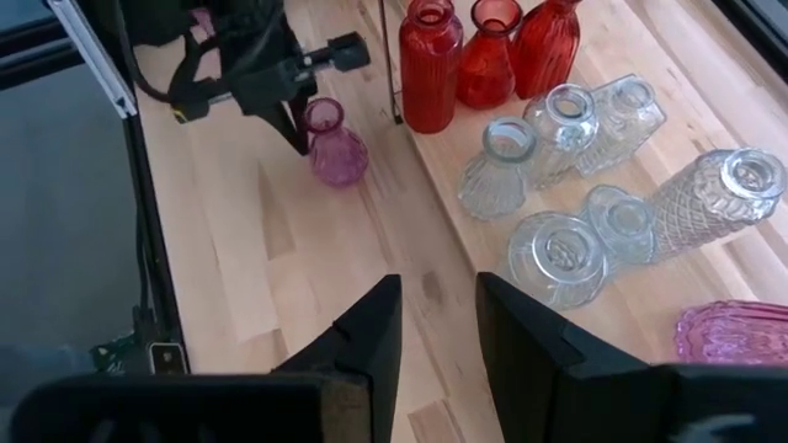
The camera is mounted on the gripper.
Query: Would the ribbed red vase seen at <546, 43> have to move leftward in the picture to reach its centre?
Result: yes
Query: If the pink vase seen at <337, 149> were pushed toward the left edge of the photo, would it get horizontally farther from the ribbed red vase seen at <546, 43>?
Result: yes
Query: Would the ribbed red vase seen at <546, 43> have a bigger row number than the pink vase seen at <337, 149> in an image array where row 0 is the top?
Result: no
